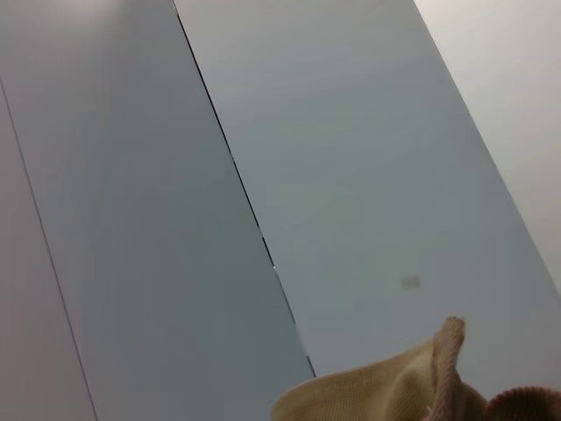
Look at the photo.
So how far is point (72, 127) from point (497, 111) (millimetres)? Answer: Around 584 mm, point to point.
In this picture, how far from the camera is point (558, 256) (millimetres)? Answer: Roughly 728 mm.
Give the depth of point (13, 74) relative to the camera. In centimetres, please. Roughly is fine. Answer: The depth is 60 cm.
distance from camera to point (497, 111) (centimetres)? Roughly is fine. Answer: Depth: 78 cm.
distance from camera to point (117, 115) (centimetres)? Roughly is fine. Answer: About 72 cm from the camera.
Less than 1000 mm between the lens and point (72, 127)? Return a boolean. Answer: true
